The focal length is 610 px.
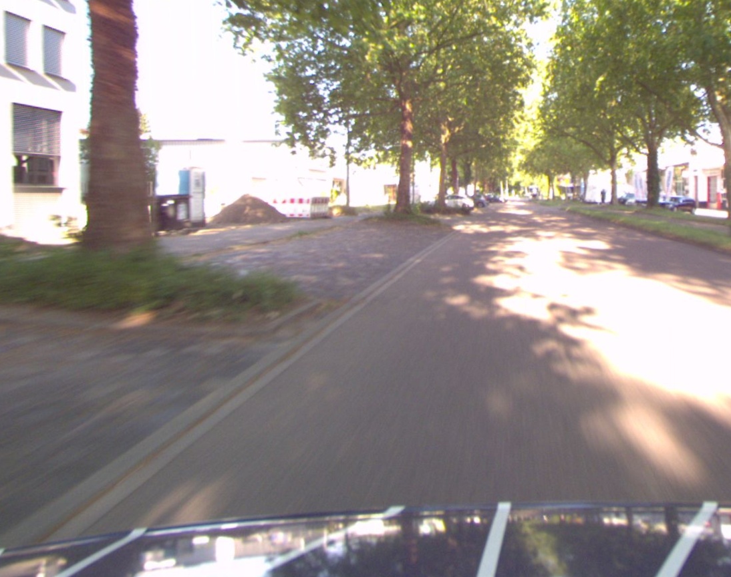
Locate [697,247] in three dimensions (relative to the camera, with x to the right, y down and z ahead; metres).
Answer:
(8.23, -0.91, 13.68)

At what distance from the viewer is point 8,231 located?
993 inches

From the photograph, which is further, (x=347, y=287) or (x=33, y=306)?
(x=347, y=287)

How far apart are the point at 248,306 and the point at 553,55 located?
29.3 metres

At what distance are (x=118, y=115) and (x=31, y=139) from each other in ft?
67.9

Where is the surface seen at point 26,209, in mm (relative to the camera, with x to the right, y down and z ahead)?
(-12106, -3216, 26131)

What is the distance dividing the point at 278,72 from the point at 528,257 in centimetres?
1652

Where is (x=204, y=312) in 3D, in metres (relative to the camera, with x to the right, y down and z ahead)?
(-1.63, 0.21, 7.33)

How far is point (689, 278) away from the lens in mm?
9103

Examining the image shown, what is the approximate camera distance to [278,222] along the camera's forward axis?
26493 millimetres

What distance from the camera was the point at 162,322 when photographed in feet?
23.7

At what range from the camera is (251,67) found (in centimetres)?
2806

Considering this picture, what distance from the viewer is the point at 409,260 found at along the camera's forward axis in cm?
1509

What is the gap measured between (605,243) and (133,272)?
11238 millimetres

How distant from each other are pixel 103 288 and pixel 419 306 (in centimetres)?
391

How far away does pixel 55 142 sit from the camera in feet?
89.2

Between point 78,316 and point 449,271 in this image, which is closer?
point 78,316

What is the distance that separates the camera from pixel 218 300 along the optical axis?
7442 mm

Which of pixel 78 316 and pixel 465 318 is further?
pixel 465 318

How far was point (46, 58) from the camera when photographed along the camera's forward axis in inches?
1031

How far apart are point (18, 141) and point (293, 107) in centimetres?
979

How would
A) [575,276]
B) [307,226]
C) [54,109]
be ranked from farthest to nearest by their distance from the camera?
[54,109] > [307,226] > [575,276]

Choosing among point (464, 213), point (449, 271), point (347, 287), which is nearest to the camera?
point (347, 287)
